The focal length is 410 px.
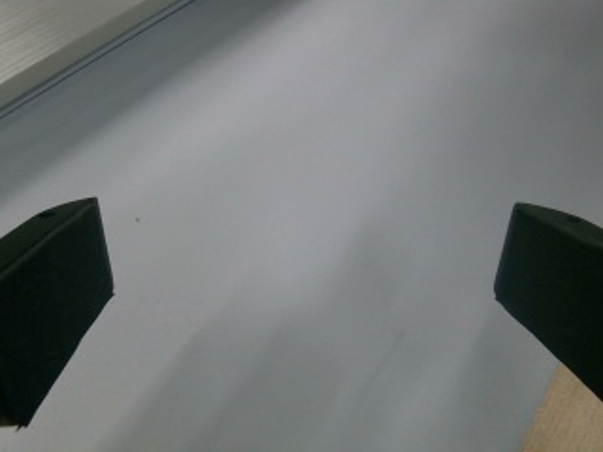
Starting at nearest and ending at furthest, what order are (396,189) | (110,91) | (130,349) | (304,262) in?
(130,349), (304,262), (396,189), (110,91)

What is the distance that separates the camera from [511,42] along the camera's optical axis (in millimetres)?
230

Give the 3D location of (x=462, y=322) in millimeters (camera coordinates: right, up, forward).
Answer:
(55, -33, 144)

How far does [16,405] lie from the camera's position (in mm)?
63

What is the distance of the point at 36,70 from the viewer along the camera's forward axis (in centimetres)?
18.0

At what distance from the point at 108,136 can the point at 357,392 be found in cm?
14.7

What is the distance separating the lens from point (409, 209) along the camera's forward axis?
0.548 ft

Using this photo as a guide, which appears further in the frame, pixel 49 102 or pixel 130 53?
pixel 130 53

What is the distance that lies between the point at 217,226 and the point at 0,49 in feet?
0.46

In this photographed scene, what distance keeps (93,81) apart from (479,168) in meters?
0.19

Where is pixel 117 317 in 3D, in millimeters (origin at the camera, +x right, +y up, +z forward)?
(-63, -31, 136)

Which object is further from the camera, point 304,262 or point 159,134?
point 159,134

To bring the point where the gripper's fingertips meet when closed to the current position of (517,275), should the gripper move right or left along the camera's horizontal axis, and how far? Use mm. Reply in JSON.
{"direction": "right", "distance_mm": 44}

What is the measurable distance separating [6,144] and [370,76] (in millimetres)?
174

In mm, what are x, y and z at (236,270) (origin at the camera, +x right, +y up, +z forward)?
(-24, -16, 148)

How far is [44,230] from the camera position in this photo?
73 mm

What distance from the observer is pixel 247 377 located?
129 mm

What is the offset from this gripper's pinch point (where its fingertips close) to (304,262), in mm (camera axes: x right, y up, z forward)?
(-2, -12, 40)

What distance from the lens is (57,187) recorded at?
16.2cm

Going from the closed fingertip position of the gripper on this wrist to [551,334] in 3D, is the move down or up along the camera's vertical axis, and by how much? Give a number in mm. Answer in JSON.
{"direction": "down", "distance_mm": 19}

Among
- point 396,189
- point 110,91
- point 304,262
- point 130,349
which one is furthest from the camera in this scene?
point 110,91

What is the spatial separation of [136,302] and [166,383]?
0.100 ft

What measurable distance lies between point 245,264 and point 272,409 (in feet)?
0.17

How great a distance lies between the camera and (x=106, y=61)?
0.20m

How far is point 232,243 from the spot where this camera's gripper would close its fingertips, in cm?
5.1

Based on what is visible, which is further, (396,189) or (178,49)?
(178,49)

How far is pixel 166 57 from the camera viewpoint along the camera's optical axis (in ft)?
0.68
